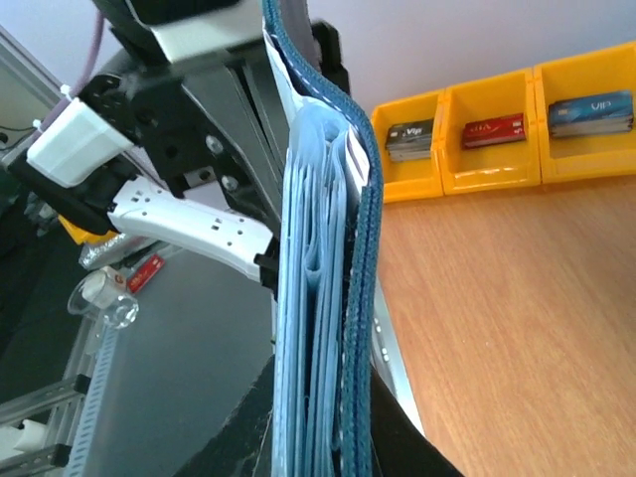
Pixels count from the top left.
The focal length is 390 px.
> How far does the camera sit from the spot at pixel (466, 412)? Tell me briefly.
It's about 39.4 centimetres away.
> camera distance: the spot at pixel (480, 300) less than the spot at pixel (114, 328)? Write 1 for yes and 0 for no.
1
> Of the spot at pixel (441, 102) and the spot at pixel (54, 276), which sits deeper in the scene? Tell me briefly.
The spot at pixel (54, 276), it's more distant.
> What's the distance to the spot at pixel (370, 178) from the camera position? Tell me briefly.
The depth is 6.2 centimetres.
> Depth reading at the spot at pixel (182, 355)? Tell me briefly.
Estimated at 62.5 centimetres.
